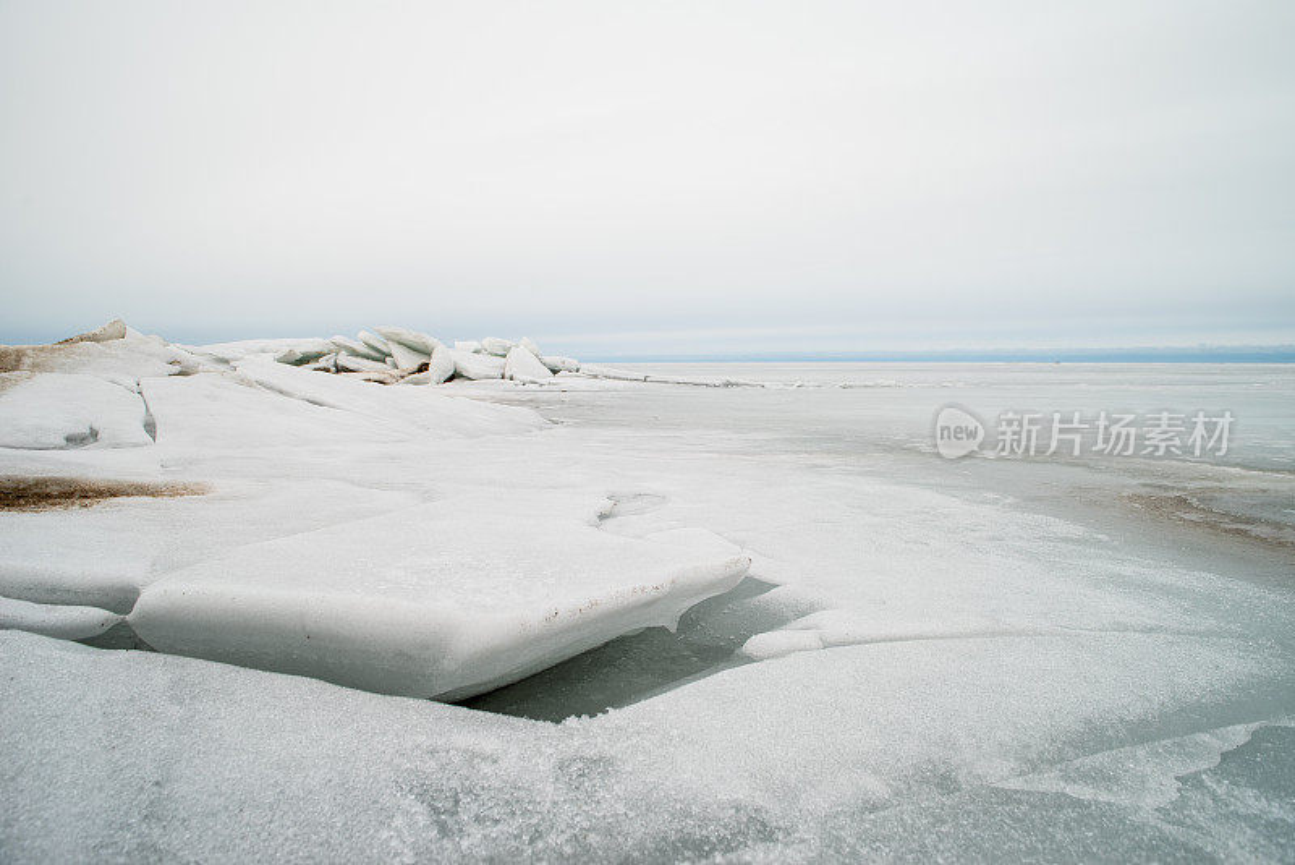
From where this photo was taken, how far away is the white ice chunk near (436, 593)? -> 2.15 m.
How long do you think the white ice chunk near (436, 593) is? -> 1.80 m.
